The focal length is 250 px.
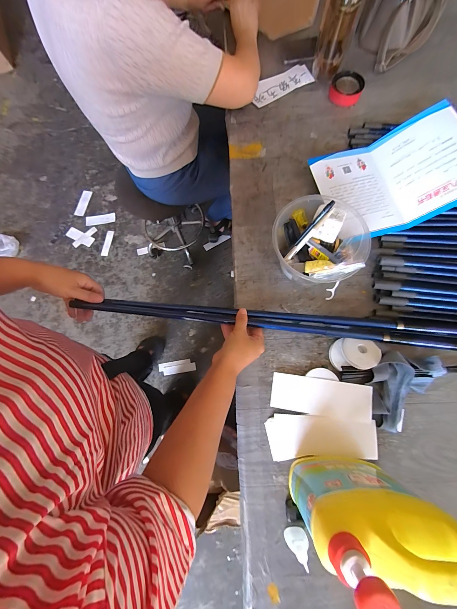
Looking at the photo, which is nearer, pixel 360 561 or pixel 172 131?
pixel 360 561

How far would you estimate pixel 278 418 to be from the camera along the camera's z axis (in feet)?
1.462

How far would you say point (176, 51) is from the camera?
1.583 feet

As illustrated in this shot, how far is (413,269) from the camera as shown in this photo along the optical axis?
49.1 cm

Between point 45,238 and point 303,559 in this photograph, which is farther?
point 45,238

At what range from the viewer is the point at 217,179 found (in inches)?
34.08

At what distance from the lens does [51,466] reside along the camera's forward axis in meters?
0.182

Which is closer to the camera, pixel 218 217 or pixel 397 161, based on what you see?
pixel 397 161

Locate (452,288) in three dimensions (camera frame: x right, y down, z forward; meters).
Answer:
(0.428, -0.030, 0.485)

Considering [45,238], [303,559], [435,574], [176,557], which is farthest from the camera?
[45,238]

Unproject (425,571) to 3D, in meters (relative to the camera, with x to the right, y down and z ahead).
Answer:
(0.164, 0.223, 0.211)

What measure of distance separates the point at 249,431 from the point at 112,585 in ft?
0.982

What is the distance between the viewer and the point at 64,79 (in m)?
0.573

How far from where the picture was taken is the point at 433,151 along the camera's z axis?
19.37 inches

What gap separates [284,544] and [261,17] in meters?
1.279

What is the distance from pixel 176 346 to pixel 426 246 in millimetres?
1077

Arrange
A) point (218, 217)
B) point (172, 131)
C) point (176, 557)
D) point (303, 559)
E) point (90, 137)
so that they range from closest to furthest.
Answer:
point (176, 557) < point (303, 559) < point (172, 131) < point (218, 217) < point (90, 137)

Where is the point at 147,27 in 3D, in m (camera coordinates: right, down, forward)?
(-0.144, -0.492, 0.449)

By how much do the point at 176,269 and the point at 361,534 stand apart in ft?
4.298

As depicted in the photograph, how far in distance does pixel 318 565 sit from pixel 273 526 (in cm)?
8.3

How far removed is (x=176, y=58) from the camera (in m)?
0.490

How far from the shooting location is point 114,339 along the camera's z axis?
51.65 inches

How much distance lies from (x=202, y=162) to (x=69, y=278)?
0.593m
